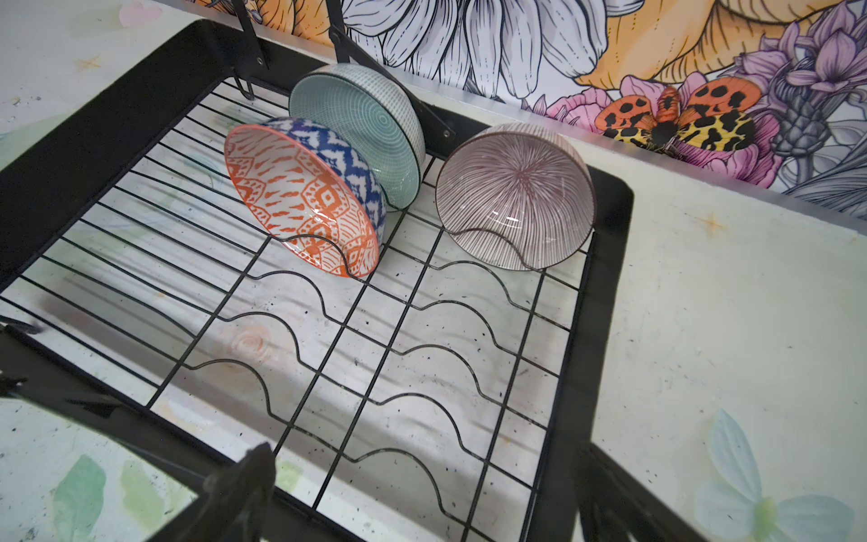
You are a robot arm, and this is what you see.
The orange bowl at [305, 202] lies at roughly 0.255 metres from the camera.
The side of the gripper that the orange bowl at [305, 202] is on is the left.
